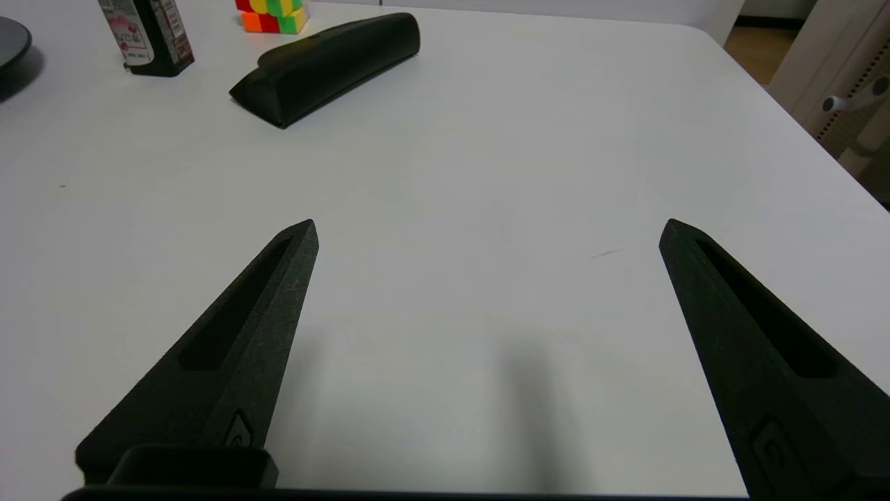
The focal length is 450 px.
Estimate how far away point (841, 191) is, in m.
0.318
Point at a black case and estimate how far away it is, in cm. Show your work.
Position in the image: (327, 67)
Edges: (310, 35), (343, 93)
Apparent span = sqrt((343 - 310)^2 + (93 - 35)^2) = 67 px
True span: about 5.0 cm
Depth = focal length * true span / apparent span = 450 * 5.0 / 67 = 33.6 cm
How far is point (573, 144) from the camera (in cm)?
34.3
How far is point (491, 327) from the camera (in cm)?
21.1
